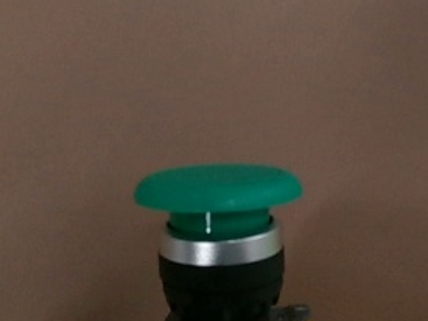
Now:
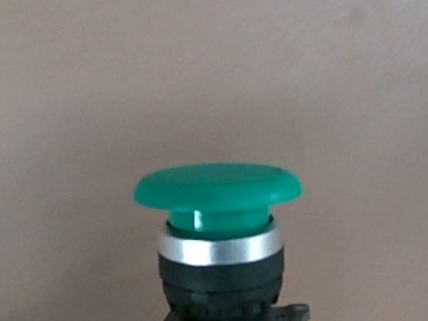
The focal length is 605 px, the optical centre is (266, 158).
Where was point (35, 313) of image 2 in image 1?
out of view
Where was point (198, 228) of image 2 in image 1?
moved
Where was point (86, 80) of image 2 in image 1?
out of view
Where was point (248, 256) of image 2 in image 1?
moved
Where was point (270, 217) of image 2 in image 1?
moved
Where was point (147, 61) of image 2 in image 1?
out of view
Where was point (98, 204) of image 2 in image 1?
out of view
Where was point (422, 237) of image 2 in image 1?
out of view
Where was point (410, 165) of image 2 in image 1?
out of view
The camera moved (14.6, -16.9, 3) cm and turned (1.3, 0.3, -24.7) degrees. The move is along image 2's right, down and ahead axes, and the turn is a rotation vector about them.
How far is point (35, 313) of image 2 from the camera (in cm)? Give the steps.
In image 1: out of view, so can't triangulate
Depth ≈ 30.2 cm
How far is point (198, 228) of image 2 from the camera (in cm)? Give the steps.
In image 1: it moved, so can't triangulate
Depth ≈ 13.2 cm
